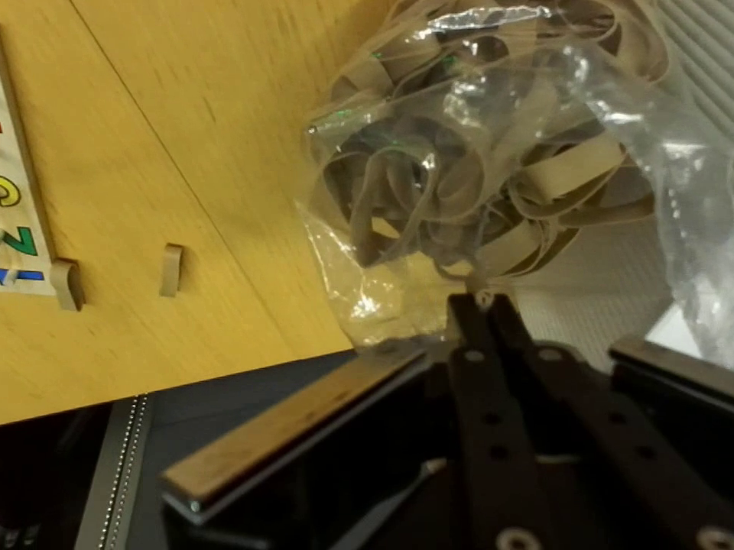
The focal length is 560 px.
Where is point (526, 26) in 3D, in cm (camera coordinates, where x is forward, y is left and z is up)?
(19.6, -5.6, 8.8)

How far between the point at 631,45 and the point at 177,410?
0.543m

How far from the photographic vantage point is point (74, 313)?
47.9 centimetres

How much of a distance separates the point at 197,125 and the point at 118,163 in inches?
2.47

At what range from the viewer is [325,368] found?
559 mm

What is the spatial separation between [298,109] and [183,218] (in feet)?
0.404

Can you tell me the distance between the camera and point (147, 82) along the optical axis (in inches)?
13.07

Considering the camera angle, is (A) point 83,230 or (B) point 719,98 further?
(A) point 83,230

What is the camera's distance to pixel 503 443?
8.8cm

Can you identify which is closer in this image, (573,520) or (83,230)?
(573,520)

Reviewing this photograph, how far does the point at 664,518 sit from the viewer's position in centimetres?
7.0

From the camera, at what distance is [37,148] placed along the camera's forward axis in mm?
361

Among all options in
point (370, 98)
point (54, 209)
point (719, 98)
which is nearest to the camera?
point (370, 98)

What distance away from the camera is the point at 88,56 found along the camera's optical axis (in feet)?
1.047

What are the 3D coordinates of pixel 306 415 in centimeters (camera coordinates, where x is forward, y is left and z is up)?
(10.5, 1.1, -2.6)

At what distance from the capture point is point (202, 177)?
383 mm

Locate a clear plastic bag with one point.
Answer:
[427, 207]

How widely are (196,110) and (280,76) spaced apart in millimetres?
58
